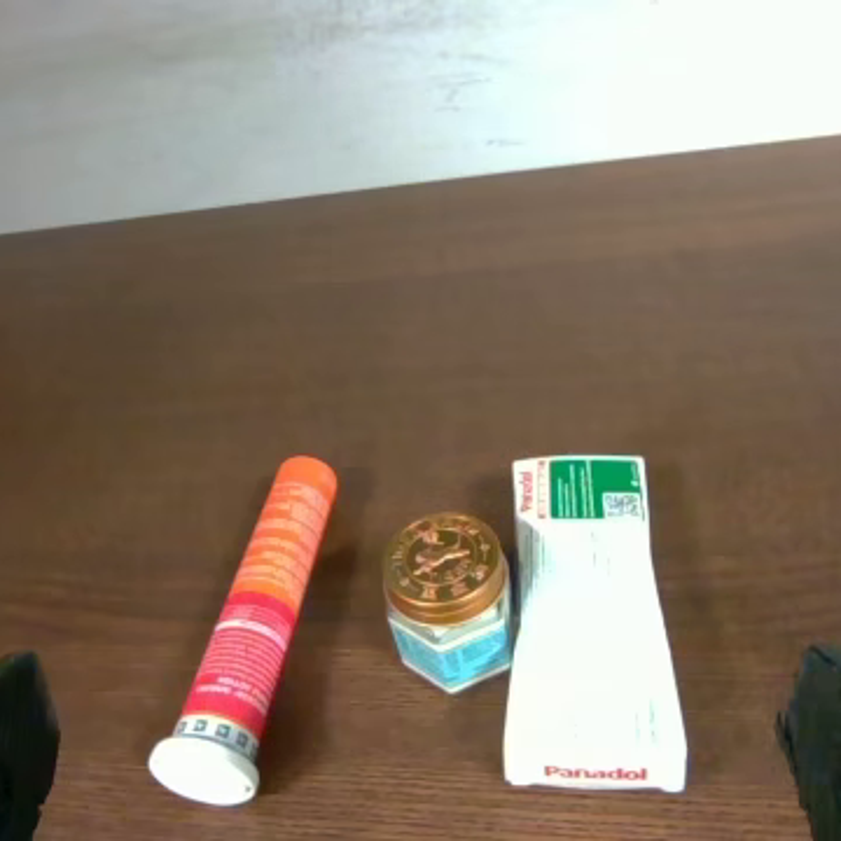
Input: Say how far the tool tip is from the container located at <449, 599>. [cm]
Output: 14.1 cm.
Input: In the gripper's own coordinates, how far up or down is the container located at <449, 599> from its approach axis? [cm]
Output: 8.0 cm down.
